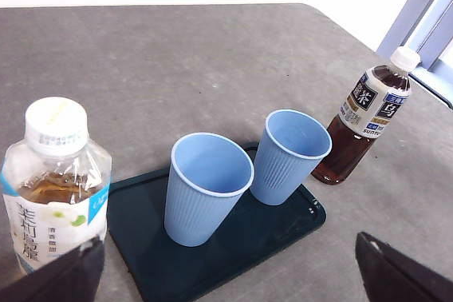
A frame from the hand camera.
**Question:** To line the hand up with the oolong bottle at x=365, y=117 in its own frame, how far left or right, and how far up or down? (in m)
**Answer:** 0.173 m right, 0.044 m down

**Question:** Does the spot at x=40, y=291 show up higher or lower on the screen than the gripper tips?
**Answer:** lower

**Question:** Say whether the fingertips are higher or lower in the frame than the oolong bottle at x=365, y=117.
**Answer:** lower

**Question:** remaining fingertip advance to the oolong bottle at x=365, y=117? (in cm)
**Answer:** 35.2 cm

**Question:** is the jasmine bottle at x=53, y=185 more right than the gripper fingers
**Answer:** no

